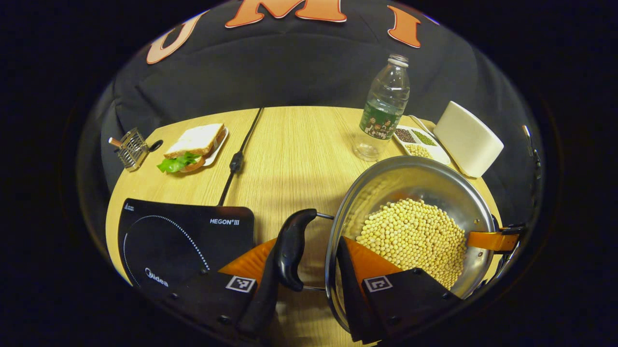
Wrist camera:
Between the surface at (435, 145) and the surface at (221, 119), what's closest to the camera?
surface at (435, 145)
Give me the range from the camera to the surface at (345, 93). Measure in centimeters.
43.2
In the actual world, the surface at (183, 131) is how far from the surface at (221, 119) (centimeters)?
13.2
